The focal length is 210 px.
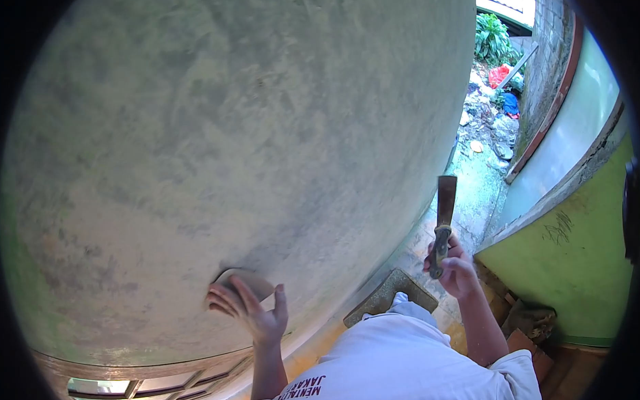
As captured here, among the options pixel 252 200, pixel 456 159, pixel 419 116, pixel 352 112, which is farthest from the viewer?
pixel 456 159

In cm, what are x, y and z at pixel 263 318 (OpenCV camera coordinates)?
(-9.0, 18.5, 28.4)

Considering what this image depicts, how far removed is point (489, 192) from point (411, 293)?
1280 millimetres

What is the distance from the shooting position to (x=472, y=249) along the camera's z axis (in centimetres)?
141.5

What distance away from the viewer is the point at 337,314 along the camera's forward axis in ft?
5.136

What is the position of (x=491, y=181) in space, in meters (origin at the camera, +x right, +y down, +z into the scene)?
(1.692, -0.210, 1.556)

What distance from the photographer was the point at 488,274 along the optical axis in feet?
4.214

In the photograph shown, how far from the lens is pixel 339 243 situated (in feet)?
1.664

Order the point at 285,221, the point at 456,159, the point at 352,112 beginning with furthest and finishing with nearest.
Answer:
the point at 456,159 → the point at 285,221 → the point at 352,112

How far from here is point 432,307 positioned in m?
1.124

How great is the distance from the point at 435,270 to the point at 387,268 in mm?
1406

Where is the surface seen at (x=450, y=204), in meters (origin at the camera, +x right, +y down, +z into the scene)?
(0.214, 0.004, 0.296)

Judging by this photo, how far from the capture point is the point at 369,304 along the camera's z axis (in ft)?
4.048

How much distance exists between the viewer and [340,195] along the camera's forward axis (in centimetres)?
36.2

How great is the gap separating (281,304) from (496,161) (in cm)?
232.9

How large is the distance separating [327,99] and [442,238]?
0.284 m

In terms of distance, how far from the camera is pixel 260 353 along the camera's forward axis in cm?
29.5

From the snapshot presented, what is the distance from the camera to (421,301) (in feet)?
3.870

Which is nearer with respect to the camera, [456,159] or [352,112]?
[352,112]

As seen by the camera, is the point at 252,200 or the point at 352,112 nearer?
the point at 252,200

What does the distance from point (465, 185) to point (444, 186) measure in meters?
1.840

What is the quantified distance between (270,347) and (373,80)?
451mm
